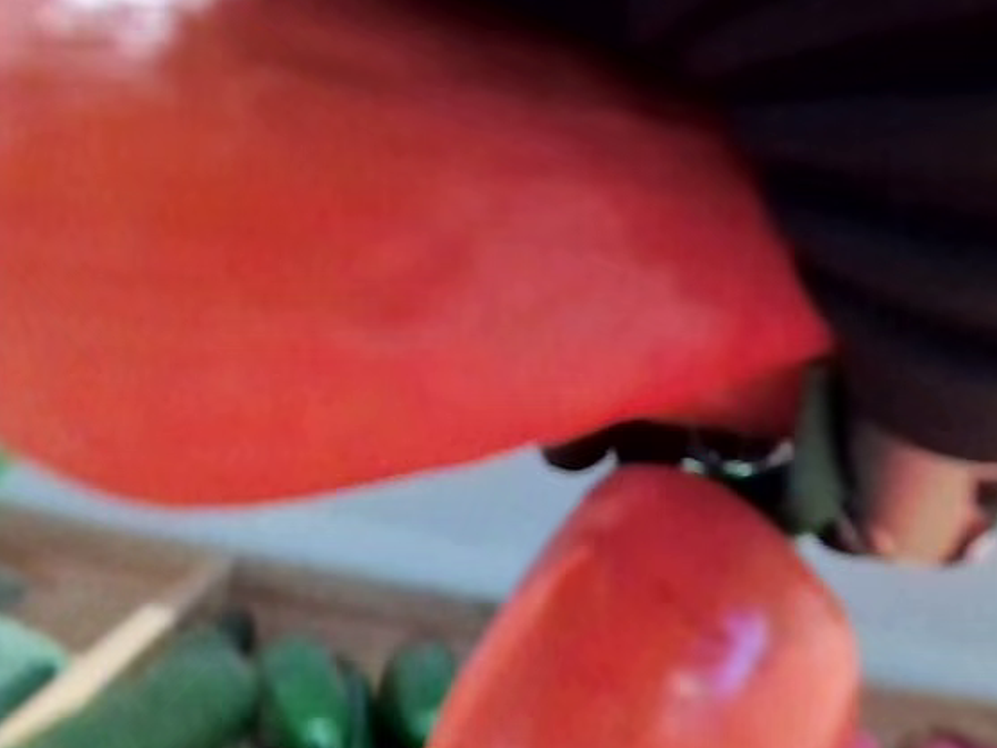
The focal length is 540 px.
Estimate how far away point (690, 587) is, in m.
0.096
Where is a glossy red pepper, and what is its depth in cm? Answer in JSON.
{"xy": [353, 238], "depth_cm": 6.4}
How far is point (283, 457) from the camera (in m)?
0.070
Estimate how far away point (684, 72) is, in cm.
7.5
